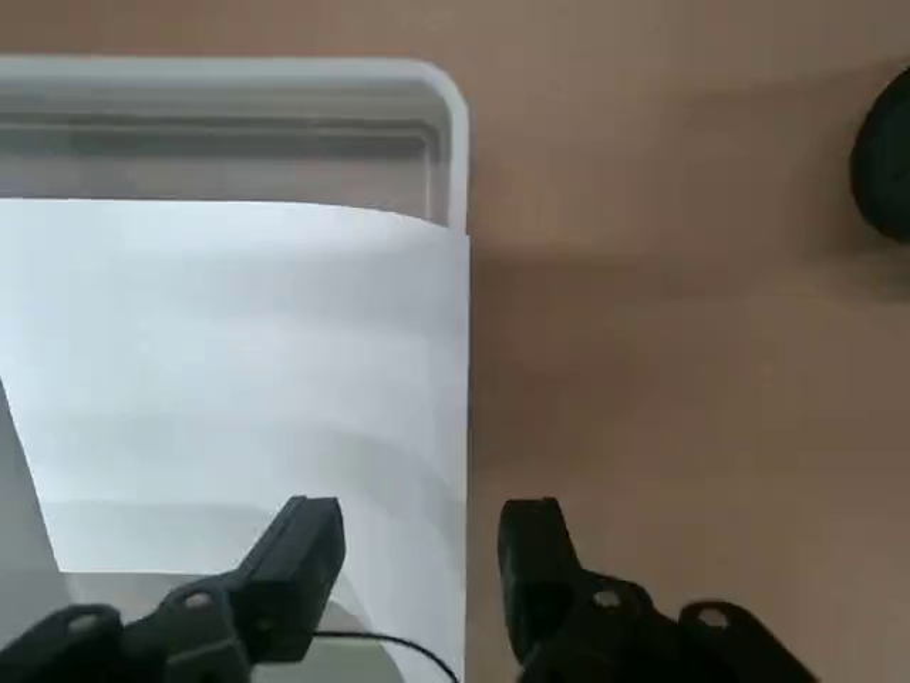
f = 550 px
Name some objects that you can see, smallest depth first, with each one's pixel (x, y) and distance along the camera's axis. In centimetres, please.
white plastic tray: [380, 134], 23.3 cm
white paper sheet: [172, 373], 27.2 cm

